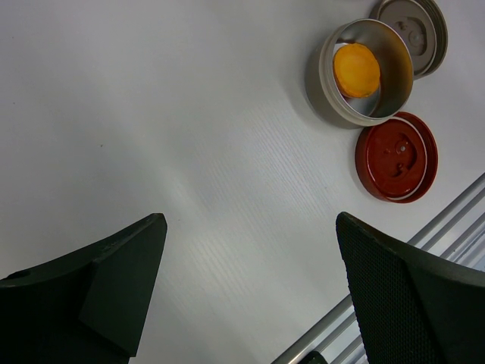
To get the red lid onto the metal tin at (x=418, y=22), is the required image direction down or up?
up
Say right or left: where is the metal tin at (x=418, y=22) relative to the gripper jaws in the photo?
right
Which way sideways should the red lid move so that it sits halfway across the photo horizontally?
left
